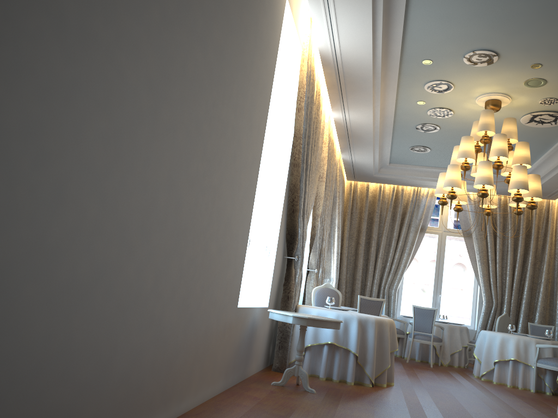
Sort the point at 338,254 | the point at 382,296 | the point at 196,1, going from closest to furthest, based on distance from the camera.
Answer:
the point at 196,1 < the point at 338,254 < the point at 382,296

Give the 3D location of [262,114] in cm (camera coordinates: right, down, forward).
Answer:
(-16, -92, 473)

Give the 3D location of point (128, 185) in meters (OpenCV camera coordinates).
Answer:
(-0.75, -0.12, 2.42)

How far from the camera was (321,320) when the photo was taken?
4.96 metres

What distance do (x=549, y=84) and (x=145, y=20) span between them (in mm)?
6188

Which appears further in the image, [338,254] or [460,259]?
[460,259]

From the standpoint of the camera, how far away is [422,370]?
842 cm

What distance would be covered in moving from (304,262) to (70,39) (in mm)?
7218

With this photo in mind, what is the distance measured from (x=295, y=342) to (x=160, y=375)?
333 cm

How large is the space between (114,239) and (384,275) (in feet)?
33.4

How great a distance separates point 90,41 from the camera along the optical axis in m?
2.00

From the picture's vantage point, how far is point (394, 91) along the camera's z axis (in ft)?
24.6

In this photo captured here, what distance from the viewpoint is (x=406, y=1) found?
5369mm

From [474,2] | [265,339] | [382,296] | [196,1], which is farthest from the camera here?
[382,296]

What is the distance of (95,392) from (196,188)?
4.74 ft

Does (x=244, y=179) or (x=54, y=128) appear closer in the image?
(x=54, y=128)

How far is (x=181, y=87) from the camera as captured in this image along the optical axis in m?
2.89

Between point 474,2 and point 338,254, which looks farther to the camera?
point 338,254

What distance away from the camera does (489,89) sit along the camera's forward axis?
23.3 ft

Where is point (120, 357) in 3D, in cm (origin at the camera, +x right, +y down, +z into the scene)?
(-83, 78, 253)

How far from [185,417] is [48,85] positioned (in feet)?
8.35

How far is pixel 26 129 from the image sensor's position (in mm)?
1710

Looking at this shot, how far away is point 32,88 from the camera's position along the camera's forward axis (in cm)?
172
